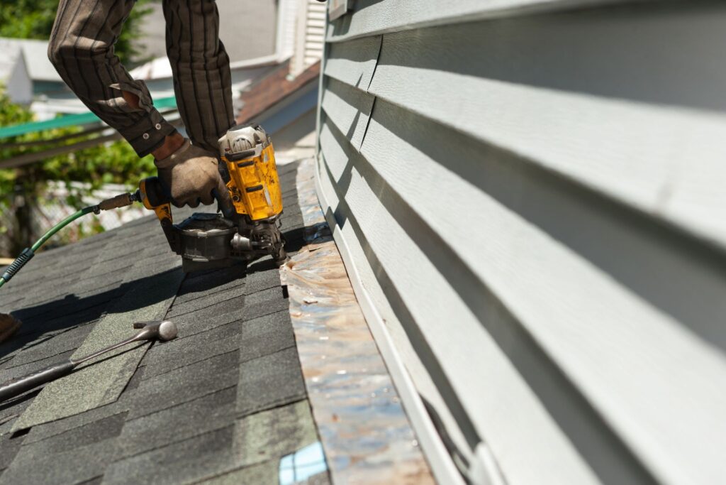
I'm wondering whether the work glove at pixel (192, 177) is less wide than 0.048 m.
no
